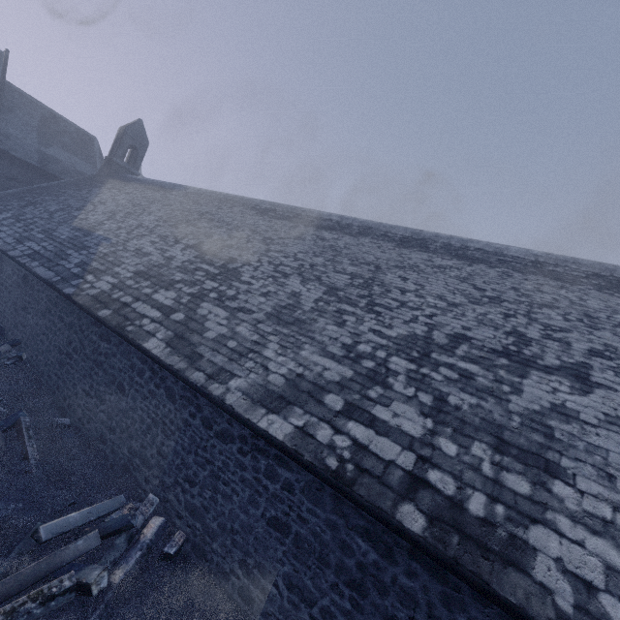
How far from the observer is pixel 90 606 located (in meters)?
3.92

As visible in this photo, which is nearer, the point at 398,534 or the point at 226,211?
the point at 398,534

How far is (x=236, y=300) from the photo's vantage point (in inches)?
315

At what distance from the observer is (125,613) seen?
3986 mm

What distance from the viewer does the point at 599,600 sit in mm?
3131

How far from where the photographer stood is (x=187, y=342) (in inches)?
264

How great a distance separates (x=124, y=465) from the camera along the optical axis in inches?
255

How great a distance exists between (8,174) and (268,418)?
25.6 metres

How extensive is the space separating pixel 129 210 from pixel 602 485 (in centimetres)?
1763

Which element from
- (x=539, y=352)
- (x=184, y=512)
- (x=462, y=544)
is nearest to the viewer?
(x=462, y=544)

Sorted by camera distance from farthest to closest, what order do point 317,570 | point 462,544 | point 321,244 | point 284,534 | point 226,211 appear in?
point 226,211
point 321,244
point 284,534
point 317,570
point 462,544

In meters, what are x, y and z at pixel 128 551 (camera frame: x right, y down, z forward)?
(-2.79, 3.71, 4.76)

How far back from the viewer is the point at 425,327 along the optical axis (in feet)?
22.4

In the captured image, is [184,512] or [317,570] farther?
[184,512]

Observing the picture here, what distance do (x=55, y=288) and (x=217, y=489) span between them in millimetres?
7835

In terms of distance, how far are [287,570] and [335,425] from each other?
82.8 inches

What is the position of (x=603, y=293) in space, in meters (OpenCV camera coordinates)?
(7.30, -0.42, 7.73)

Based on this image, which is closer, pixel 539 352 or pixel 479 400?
pixel 479 400

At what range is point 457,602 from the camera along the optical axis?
350 cm

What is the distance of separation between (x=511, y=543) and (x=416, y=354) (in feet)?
10.4

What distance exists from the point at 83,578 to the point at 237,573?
2073 millimetres

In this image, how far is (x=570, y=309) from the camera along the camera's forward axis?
7.19 meters

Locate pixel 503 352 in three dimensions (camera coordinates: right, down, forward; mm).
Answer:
(3789, 826, 6078)
